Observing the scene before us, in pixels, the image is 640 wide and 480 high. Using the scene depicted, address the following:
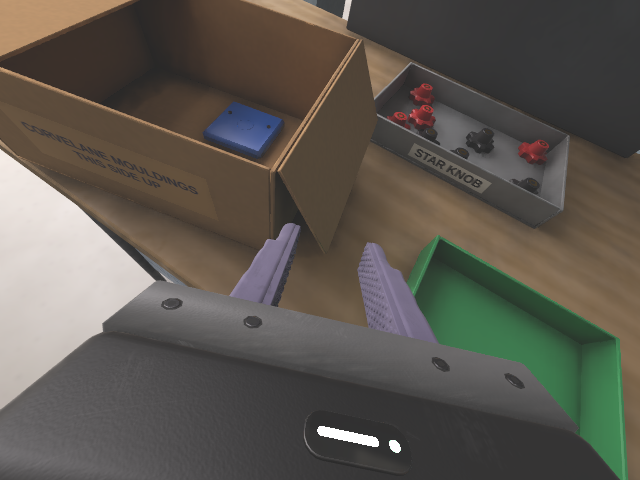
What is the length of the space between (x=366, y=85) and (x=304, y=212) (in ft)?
0.703

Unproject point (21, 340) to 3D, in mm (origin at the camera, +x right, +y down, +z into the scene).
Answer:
(-981, 330, 854)

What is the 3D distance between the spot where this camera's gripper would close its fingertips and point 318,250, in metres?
0.117

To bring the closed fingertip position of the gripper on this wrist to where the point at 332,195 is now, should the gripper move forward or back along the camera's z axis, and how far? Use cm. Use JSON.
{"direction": "forward", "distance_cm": 6.7}

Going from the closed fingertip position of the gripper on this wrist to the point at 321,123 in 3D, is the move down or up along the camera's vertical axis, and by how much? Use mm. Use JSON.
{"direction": "up", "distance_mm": 107}

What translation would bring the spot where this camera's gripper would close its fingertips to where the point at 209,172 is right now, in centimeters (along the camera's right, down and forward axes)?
(-9.3, -5.9, 1.7)

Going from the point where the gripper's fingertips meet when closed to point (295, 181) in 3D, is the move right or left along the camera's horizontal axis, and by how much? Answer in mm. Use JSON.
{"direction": "left", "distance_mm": 25}

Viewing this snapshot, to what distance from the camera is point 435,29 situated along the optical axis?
528 millimetres

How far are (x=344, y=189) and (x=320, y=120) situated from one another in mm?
78

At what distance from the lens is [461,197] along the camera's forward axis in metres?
0.385

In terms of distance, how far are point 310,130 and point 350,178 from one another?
9.5cm

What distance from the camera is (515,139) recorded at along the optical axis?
1.567 ft

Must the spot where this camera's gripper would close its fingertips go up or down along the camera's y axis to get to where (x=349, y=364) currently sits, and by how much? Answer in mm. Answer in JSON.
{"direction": "down", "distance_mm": 23}

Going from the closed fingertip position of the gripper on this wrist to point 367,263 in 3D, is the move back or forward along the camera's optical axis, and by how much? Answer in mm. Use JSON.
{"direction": "back", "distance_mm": 22}

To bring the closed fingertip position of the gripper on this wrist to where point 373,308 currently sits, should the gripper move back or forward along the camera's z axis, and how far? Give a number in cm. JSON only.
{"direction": "back", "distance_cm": 5.6}

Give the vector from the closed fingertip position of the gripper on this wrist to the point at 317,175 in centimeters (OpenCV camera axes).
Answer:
(-0.9, -6.2, 3.8)

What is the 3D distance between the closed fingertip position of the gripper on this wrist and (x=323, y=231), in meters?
0.057

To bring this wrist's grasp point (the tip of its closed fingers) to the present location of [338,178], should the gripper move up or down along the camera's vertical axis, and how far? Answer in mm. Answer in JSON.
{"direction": "up", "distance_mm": 69}

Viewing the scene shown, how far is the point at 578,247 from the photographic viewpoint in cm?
37.0

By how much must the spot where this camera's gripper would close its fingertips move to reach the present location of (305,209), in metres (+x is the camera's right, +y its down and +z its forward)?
(-0.019, -0.031, 0.024)
